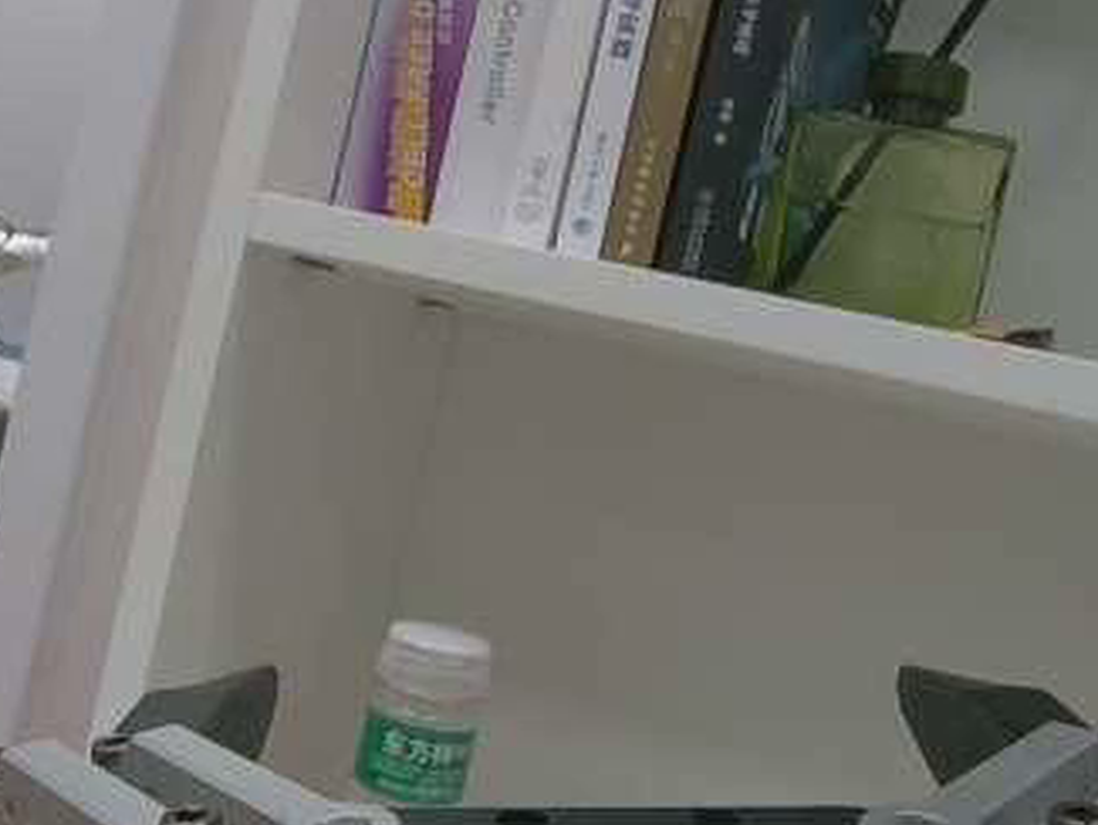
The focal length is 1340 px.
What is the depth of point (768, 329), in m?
0.424
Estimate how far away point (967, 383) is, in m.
0.407
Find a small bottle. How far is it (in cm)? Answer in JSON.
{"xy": [430, 671], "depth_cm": 47.0}
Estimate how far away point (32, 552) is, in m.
0.770
